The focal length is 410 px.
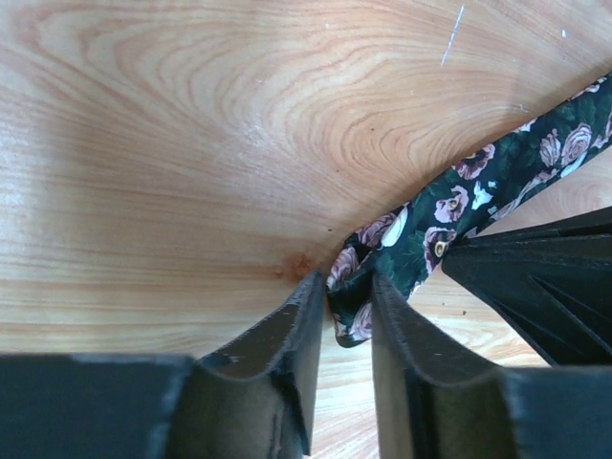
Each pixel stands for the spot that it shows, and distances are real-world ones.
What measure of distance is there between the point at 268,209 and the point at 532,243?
9.7 centimetres

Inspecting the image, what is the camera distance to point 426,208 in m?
0.158

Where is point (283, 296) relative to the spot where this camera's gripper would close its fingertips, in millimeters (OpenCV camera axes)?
(-23, 5, 2)

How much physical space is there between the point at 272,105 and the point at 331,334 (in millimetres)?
91

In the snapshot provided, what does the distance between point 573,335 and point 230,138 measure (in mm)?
139

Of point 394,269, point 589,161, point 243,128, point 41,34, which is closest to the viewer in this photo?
point 41,34

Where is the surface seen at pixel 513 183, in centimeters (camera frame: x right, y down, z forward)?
(9.2, -2.1, 17.4)

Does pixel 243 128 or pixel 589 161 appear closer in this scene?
pixel 243 128

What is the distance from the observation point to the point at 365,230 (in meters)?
0.152

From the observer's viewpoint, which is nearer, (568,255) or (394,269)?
(568,255)

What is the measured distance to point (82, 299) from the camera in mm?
121

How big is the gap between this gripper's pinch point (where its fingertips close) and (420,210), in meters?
0.040

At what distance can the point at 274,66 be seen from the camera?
4.94 inches

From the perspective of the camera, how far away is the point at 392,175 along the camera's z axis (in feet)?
0.515

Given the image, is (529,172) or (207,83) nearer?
(207,83)

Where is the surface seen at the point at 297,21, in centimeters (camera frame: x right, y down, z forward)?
(-0.2, -6.2, 12.5)

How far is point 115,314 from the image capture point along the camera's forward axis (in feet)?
0.412

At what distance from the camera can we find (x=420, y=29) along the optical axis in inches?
5.66

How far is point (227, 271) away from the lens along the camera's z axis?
0.452ft

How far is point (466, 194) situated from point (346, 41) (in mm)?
76

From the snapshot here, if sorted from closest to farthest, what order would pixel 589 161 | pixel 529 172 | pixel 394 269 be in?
pixel 394 269 < pixel 529 172 < pixel 589 161

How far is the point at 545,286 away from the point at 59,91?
16.1cm

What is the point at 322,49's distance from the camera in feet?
0.428

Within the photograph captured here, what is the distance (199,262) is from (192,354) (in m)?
0.032

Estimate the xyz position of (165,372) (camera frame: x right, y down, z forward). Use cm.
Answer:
(-1.1, 1.2, 3.5)

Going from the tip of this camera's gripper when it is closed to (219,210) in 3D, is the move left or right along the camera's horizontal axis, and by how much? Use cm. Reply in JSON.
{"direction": "left", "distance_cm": 4.1}

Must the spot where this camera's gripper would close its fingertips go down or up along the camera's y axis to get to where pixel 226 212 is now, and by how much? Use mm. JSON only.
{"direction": "up", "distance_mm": 24}
